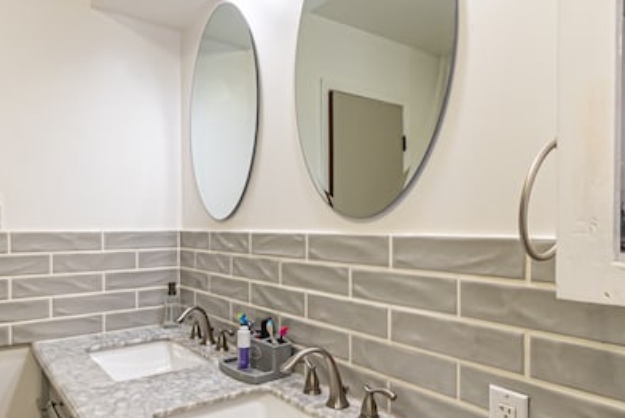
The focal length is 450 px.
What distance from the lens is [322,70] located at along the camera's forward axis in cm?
121

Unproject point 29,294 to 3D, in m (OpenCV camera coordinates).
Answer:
(-1.00, 0.31, 1.55)

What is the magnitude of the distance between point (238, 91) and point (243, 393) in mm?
980

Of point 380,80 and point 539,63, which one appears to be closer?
point 539,63

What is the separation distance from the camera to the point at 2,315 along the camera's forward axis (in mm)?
1509

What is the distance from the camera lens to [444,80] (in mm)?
898

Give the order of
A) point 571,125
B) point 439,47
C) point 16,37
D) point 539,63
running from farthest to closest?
point 16,37
point 439,47
point 539,63
point 571,125

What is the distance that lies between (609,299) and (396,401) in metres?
0.57

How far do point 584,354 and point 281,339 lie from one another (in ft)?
2.46

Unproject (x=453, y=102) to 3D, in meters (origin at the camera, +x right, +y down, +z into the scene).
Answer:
(0.27, -0.20, 0.89)

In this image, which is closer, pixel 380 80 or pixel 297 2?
pixel 380 80

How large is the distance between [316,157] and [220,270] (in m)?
0.62

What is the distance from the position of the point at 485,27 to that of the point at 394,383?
2.37ft

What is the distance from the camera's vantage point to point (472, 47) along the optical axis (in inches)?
33.8

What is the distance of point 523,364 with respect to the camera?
734 mm

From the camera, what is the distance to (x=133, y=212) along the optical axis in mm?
1799

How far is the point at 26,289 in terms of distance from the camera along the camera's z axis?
5.08 feet

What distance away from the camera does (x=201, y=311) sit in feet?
5.10

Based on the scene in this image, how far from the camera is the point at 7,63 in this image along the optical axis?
1580mm

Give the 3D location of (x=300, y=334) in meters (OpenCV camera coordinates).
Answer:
(-0.03, 0.34, 1.20)

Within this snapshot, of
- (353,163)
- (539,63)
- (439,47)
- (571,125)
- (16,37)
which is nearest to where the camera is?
(571,125)

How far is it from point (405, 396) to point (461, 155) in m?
0.50
